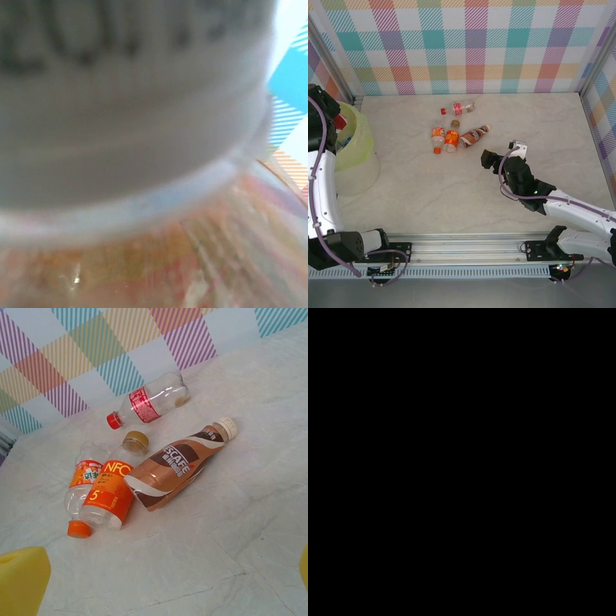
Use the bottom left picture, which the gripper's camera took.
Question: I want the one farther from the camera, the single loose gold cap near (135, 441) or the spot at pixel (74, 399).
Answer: The spot at pixel (74, 399)

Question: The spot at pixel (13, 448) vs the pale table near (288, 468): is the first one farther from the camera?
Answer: Yes

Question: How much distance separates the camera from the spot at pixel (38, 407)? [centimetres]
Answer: 69.8 centimetres

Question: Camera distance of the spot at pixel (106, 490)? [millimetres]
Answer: 331 millimetres

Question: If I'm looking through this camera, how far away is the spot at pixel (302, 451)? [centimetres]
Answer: 28.6 centimetres

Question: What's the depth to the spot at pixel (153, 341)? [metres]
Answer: 0.516 metres

